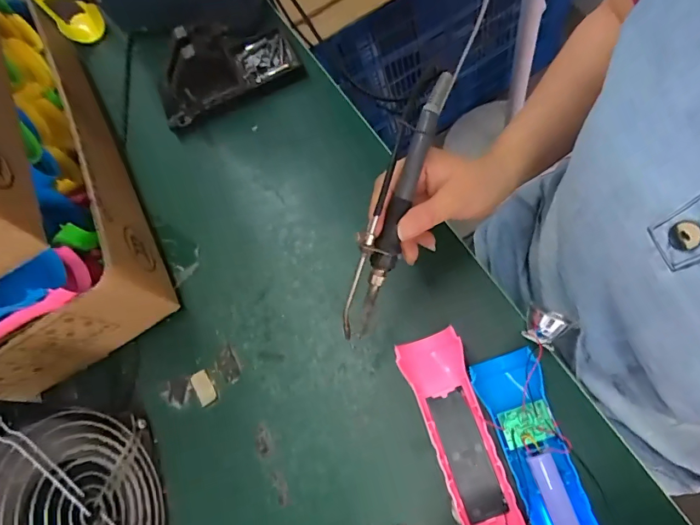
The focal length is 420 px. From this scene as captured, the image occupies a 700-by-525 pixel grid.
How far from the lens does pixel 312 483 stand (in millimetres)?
337

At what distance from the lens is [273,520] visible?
33.5cm

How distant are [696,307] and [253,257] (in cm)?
34.9

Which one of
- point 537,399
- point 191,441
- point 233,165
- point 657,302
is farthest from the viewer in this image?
point 233,165

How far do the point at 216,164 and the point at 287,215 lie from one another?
0.11 m

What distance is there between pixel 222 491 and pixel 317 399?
0.10m

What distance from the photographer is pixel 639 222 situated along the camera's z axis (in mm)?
208

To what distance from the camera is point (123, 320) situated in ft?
1.24

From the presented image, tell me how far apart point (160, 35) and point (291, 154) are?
0.794 feet

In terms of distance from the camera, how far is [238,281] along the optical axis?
41.0 centimetres

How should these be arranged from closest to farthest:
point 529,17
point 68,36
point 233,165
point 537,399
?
point 537,399 → point 233,165 → point 68,36 → point 529,17

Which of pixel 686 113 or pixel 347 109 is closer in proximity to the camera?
pixel 686 113

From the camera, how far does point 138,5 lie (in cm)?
50.2

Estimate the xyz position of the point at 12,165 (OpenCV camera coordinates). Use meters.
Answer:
(-0.220, -0.064, 0.304)

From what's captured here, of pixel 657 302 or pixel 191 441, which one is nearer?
pixel 657 302

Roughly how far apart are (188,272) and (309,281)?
12.2cm

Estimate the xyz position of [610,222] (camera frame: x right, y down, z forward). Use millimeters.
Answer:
(146, -22, 222)

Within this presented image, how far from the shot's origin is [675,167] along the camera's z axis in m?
0.19

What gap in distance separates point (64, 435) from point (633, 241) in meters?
0.37

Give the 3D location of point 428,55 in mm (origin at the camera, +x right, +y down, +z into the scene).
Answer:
(193, -500, 1008)

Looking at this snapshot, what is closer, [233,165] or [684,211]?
[684,211]

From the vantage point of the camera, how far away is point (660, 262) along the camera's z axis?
0.664 ft

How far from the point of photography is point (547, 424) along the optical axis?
0.29m
